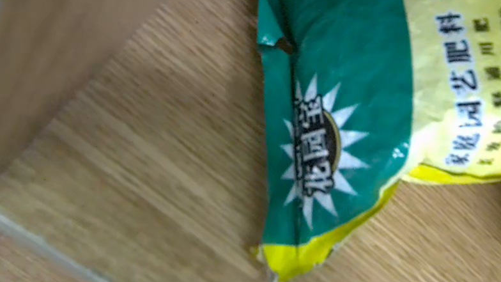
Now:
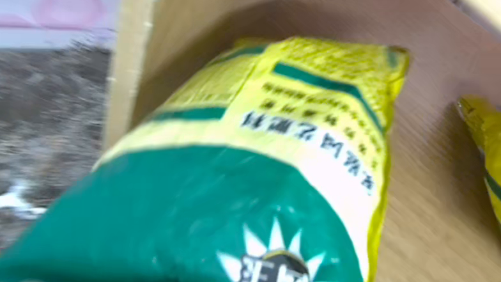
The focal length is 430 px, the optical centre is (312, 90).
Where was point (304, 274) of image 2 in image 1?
moved
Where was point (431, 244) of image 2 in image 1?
[474, 273]
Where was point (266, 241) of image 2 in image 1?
moved
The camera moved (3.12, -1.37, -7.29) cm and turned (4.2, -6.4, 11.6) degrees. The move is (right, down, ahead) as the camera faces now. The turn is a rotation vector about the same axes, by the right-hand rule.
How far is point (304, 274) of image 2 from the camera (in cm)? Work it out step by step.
Same point in image 1: it moved, so can't triangulate
Estimated depth ≈ 8.8 cm
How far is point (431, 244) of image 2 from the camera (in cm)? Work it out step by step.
Same point in image 1: (474, 273)
Lens distortion: small, but non-square pixels can throw off triangulation
Estimated depth ≈ 22.6 cm
